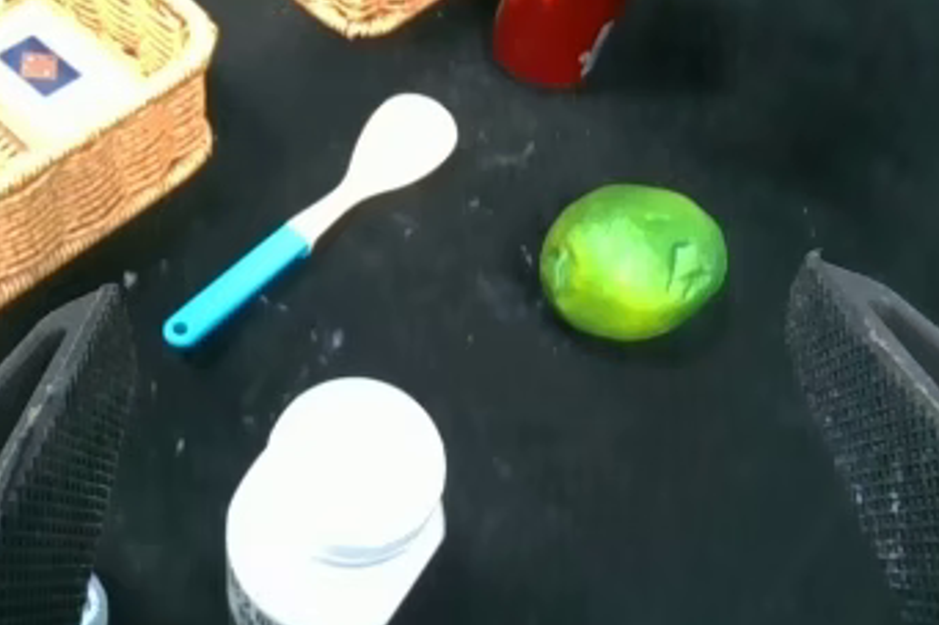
In a mirrored copy of the camera image, which side of the lime would the white bottle at 334,513 appear on: right or left?
Answer: Right.
If I push the lime from its left side, will it move away from the centre or toward the centre of the photo?
Answer: Away from the centre.
If the photo were rotated 90 degrees clockwise, which would be further left: the lime or the white bottle at 334,513?
Answer: The white bottle.
If the picture loses rows of pixels from its bottom, does the white bottle at 334,513 outlast the lime?
Answer: No.
